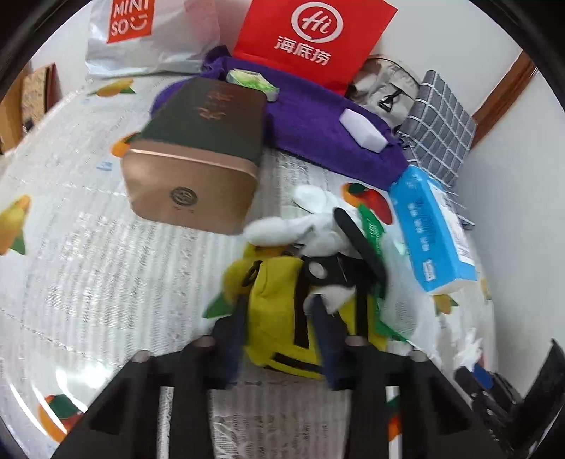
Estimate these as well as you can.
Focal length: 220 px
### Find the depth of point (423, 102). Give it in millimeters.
276 mm

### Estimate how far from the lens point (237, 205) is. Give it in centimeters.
12.7 cm

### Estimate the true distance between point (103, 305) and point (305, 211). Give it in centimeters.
17.8 cm

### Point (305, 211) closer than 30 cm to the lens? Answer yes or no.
Yes

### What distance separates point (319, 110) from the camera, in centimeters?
31.7 cm

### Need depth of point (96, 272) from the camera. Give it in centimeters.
10.3 cm

